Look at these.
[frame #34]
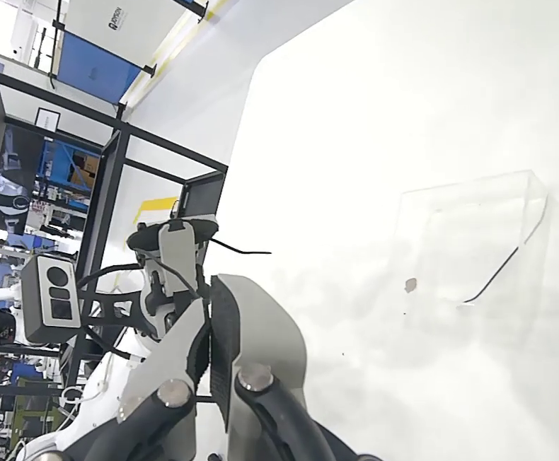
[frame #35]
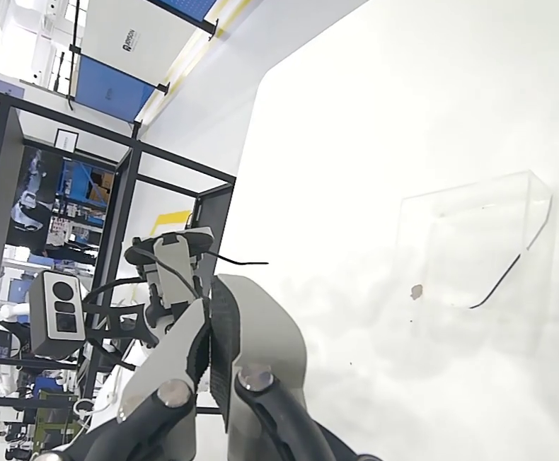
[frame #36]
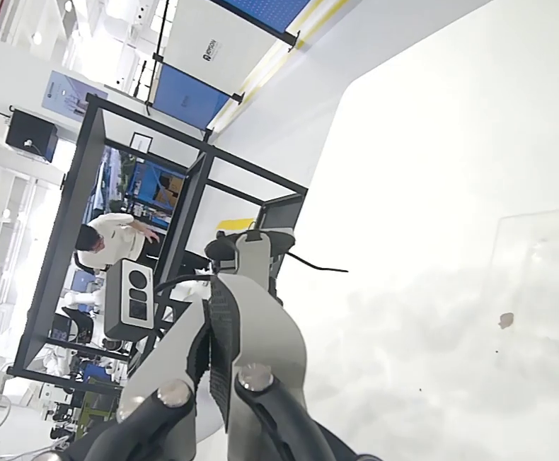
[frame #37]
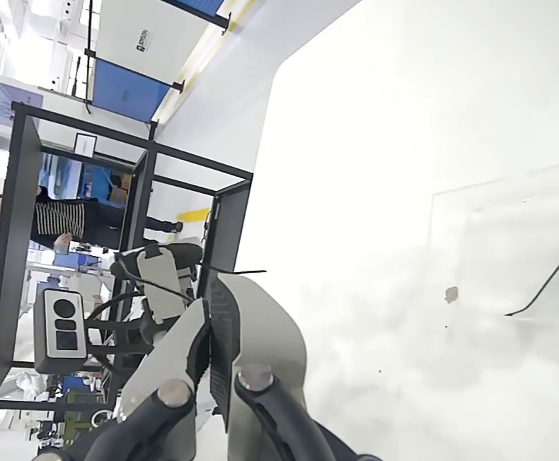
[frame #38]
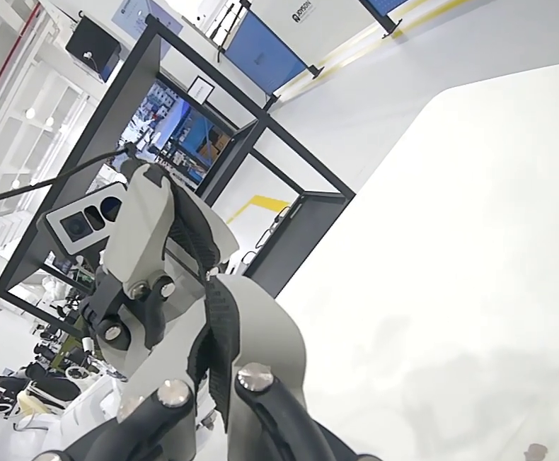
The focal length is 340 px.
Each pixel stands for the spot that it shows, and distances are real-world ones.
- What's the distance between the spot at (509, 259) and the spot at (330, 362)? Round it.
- Approx. 21 cm.
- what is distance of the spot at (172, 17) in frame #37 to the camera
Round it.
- Approx. 293 cm.
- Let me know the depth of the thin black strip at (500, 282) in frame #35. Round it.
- Approx. 27 cm.
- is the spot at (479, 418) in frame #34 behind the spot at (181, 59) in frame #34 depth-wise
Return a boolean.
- False
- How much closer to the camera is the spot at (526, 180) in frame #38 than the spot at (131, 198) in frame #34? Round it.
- 274 cm.
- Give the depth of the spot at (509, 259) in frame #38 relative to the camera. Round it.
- Approx. 33 cm.
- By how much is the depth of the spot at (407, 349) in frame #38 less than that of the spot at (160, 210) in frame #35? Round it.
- 256 cm.
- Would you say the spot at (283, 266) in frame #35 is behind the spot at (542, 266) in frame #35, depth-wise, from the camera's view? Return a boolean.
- True
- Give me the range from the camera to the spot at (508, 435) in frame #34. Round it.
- Approx. 24 cm.
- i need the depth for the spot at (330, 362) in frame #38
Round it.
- Approx. 41 cm.
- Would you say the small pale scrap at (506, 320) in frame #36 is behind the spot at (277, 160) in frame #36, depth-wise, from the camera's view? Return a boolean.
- False
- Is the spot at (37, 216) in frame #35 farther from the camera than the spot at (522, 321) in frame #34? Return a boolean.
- True
